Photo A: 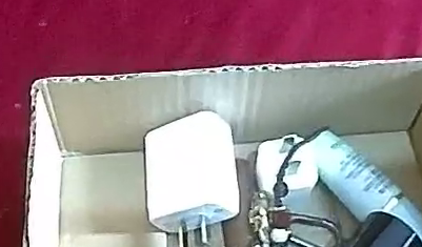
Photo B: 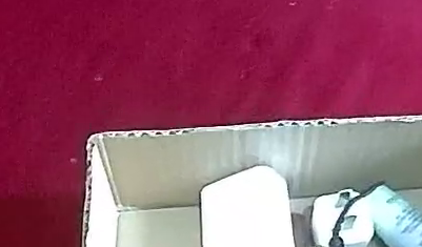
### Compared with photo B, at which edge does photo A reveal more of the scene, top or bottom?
bottom

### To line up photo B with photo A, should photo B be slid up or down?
up

